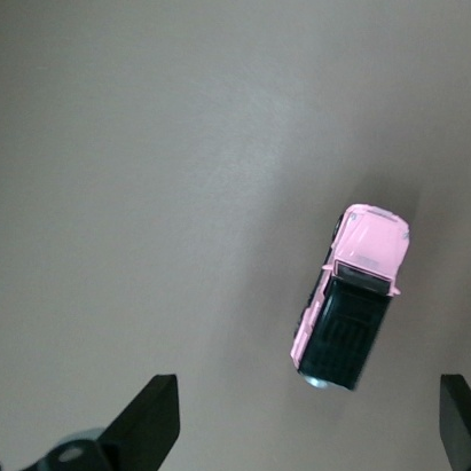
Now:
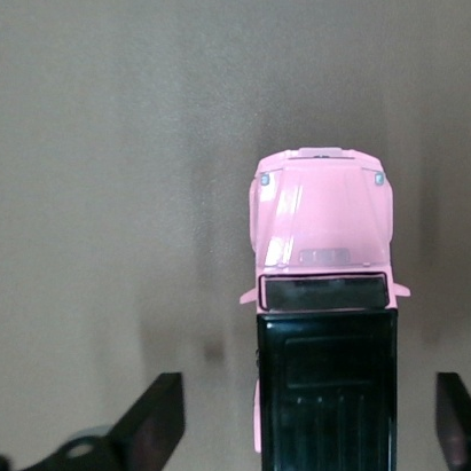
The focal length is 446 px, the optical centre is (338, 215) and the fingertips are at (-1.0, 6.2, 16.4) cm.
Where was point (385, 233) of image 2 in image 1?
[398, 261]
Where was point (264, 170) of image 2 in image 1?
[354, 207]
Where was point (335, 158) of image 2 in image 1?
[388, 218]
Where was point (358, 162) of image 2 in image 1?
[398, 224]
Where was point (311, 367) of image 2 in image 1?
[346, 307]
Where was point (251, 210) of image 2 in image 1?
[341, 228]
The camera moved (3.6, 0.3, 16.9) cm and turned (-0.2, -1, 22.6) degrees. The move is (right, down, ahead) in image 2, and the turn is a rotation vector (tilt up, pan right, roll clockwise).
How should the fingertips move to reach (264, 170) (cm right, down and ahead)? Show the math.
Same point in image 1: (354, 207)
Lens distortion: small
Corrected for the turn = (354, 207) rotated by (0.2, 1, -22.6) degrees = (357, 198)
Parallax in x = 357 - 264 = 93 px
Pixels from centre = 357 - 338 = 19 px
Depth = (focal length * move right - pixels from centre * move ahead) / parallax = (446 * 3.6 - 19 * 16.9) / 93 = (1605.6 - 321.1) / 93 = 1284.5 / 93 = 13.8 cm
Right of the camera = (x - centre x) * depth / focal length = (264 - 338) * 13.8 / 446 = -2.3 cm
Down from the camera = (y - centre y) * depth / focal length = (170 - 215) * 13.8 / 446 = -1.4 cm
From the fingertips = (right, down, depth) - fingertips = (-2.3, -1.4, 13.8) - (-1.0, 6.2, 16.4) = (-1.3, -7.6, -2.6) cm
Between the fingers? no
